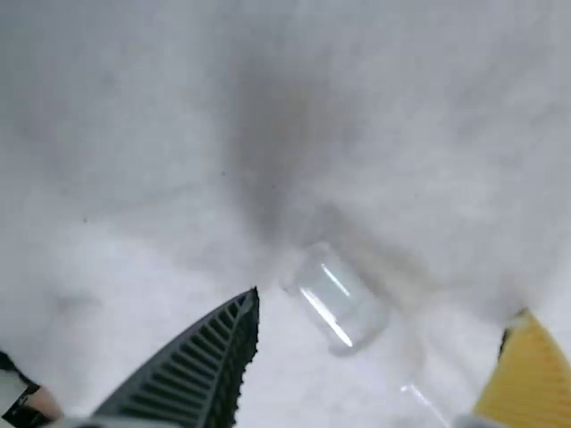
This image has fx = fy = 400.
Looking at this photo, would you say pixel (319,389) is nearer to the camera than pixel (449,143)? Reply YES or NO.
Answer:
NO
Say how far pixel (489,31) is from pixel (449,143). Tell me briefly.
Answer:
The distance from pixel (489,31) to pixel (449,143) is 2.5 cm.
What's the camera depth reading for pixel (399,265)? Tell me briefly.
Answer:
Pixel (399,265) lies at roughly 11.8 cm from the camera.
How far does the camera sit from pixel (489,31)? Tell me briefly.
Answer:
Pixel (489,31) sits 8.4 cm from the camera.
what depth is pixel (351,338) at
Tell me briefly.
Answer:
Measured from the camera, pixel (351,338) is 13.5 cm away.
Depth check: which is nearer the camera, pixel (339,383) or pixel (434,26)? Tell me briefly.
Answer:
The nearer to the camera, of pixel (339,383) and pixel (434,26), is pixel (434,26).
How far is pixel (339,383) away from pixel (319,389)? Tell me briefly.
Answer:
From pixel (339,383) to pixel (319,389) it is 0.8 cm.
